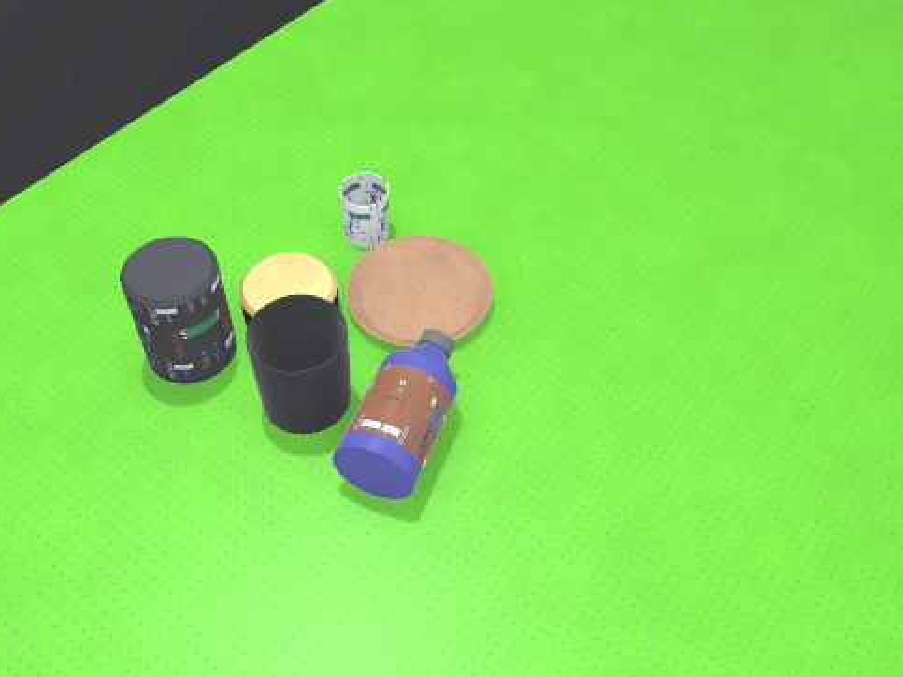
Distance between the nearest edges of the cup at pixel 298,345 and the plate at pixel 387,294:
3.9 centimetres
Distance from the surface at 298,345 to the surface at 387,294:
10.6 centimetres
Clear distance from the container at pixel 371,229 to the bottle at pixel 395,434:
14.1 centimetres
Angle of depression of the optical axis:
52°
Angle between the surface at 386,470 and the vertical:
1°
